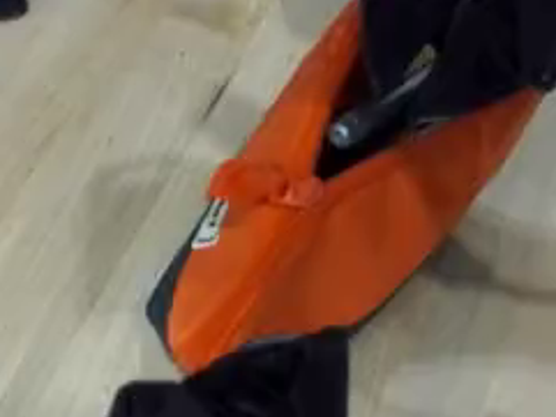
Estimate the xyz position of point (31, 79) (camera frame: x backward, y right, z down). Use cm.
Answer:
(-43.0, -11.9, -6.2)

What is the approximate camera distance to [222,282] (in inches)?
12.71

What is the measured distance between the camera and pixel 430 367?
38.8 cm

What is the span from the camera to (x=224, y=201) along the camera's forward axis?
1.102ft

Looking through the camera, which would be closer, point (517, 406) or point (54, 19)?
point (517, 406)

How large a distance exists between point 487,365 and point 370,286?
0.267ft

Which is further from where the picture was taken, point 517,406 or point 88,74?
point 88,74

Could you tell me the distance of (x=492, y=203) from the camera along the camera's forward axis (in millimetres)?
426

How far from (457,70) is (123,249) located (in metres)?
0.178

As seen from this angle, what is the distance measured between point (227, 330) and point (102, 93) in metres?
0.164

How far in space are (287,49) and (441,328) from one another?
0.167 metres

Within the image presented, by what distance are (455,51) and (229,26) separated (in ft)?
0.570

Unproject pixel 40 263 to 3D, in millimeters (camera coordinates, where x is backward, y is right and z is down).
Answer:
(-392, -107, 26)

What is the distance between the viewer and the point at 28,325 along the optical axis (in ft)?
1.248

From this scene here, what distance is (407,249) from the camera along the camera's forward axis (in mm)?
358

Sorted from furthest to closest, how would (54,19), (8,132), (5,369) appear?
(54,19) → (8,132) → (5,369)

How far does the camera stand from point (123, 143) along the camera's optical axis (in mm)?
421

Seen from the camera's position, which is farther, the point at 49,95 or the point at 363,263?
the point at 49,95

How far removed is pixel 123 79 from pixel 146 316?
0.124 meters

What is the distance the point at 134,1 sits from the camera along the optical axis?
453 mm

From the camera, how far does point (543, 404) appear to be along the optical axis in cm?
38.5

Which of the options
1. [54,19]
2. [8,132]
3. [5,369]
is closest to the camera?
[5,369]

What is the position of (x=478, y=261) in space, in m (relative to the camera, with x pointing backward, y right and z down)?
(-0.412, 0.100, 0.026)
